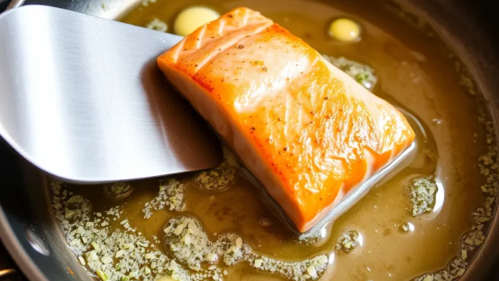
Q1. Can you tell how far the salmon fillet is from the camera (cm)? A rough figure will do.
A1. Estimated at 31 centimeters.

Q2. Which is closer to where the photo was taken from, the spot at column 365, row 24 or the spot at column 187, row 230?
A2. Should be the spot at column 187, row 230.

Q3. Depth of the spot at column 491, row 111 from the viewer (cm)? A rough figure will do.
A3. Somewhere near 37 centimeters.

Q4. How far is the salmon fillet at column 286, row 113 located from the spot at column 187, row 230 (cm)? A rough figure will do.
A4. Straight line: 8 centimeters.

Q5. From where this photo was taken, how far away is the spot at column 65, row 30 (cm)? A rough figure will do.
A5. The spot at column 65, row 30 sits about 33 centimeters away.

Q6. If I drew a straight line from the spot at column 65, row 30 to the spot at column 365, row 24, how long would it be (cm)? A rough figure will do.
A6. Somewhere around 17 centimeters.

